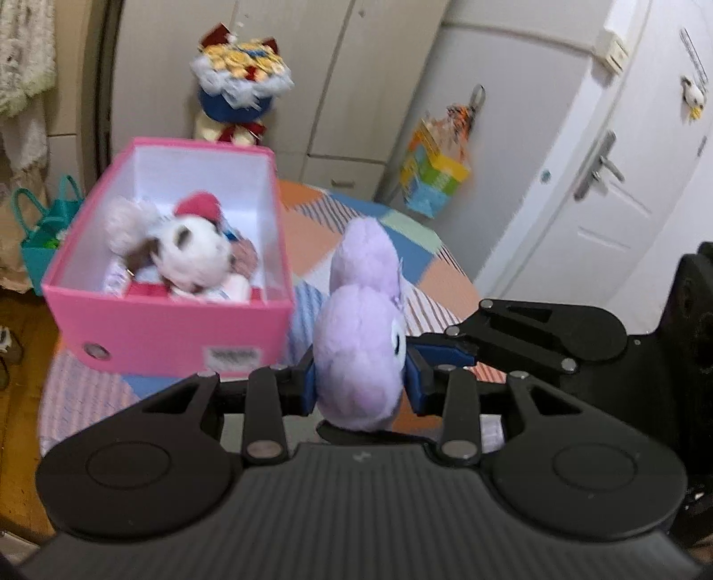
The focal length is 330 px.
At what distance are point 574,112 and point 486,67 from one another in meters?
0.365

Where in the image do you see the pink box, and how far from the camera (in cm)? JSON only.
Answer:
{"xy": [170, 330], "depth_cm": 22.4}

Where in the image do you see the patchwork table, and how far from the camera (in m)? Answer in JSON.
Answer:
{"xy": [312, 223], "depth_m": 0.532}

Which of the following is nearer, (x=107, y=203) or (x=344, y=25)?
(x=107, y=203)

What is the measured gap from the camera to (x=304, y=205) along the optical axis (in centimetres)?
58.7

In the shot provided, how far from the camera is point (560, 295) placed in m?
1.105

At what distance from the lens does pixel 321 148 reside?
1167 millimetres

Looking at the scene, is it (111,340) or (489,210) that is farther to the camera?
(489,210)

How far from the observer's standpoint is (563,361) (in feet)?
0.428

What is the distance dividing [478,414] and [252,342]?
0.220m

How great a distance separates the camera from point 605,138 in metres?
0.651

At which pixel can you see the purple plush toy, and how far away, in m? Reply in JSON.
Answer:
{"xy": [361, 357], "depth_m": 0.119}

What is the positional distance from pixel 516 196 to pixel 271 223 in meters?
0.671

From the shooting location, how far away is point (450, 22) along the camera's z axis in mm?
964

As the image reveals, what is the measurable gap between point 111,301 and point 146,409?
17.0 centimetres

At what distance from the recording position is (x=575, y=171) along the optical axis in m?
0.724

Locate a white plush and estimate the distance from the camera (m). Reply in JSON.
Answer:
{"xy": [187, 254], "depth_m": 0.285}

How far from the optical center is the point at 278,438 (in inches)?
2.54

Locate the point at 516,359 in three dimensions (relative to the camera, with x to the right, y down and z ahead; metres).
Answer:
(0.075, 0.040, 0.143)

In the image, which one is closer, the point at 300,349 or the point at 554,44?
the point at 300,349

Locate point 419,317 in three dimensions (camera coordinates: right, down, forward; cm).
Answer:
(8.1, 5.7, 44.7)
